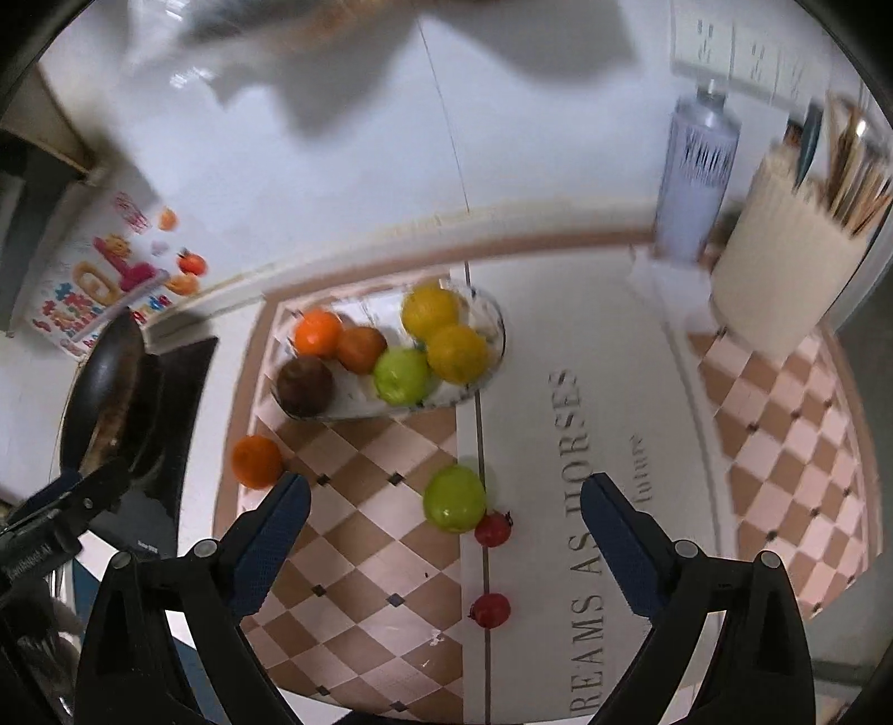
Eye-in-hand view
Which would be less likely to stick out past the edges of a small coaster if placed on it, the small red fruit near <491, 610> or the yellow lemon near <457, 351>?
the small red fruit
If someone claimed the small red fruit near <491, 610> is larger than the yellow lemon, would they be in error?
yes
